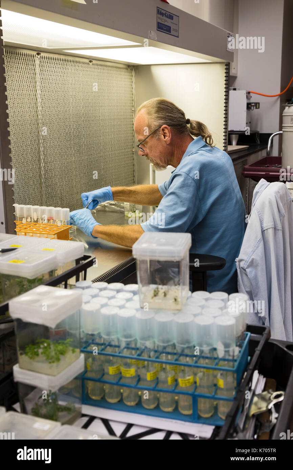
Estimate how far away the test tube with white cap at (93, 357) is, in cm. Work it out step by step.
Edges: (89, 301), (95, 399)
Physical size ~ 21.8 cm
Size in the image = sqrt((95 - 89)**2 + (399 - 301)**2) = 98 px
Focal length ~ 420 px
Distance from the camera = focal length * physical size / size in the image = 420 * 21.8 / 98 = 93.4 cm
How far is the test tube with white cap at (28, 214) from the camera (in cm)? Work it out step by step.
Edges: (28, 205), (28, 222)
Physical size ~ 6.7 cm
Size in the image = 222 - 205 = 17 px
Distance from the camera = focal length * physical size / size in the image = 420 * 6.7 / 17 = 165.5 cm
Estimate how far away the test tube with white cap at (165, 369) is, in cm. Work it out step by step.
Edges: (164, 312), (168, 412)
Physical size ~ 21.1 cm
Size in the image = sqrt((168 - 164)**2 + (412 - 312)**2) = 100 px
Distance from the camera = focal length * physical size / size in the image = 420 * 21.1 / 100 = 88.6 cm
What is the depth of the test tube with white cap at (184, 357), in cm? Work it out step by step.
Edges: (184, 313), (186, 415)
Physical size ~ 21.2 cm
Size in the image = sqrt((186 - 184)**2 + (415 - 313)**2) = 102 px
Distance from the camera = focal length * physical size / size in the image = 420 * 21.2 / 102 = 87.3 cm
